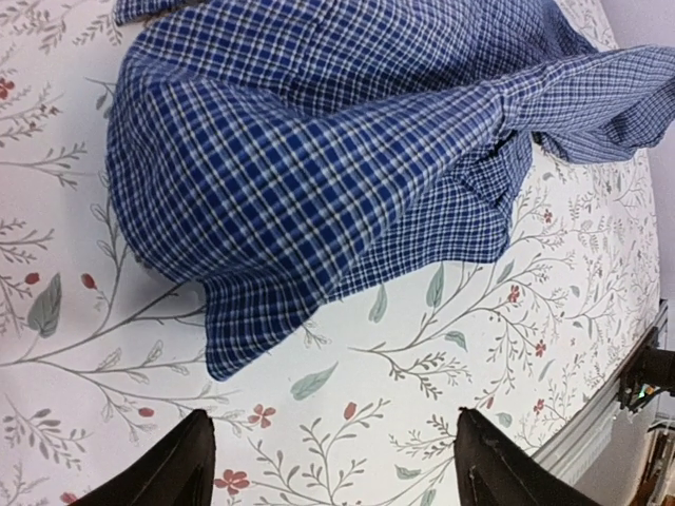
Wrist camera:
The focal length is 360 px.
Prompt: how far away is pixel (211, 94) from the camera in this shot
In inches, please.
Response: Estimated at 4.2 inches.

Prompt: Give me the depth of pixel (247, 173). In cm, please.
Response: It's roughly 10.3 centimeters from the lens.

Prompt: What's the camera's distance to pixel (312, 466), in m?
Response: Pixel (312, 466) sits about 0.191 meters away.

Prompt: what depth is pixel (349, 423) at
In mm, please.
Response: About 202 millimeters.

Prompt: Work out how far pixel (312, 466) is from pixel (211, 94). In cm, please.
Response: They're about 20.3 centimeters apart.

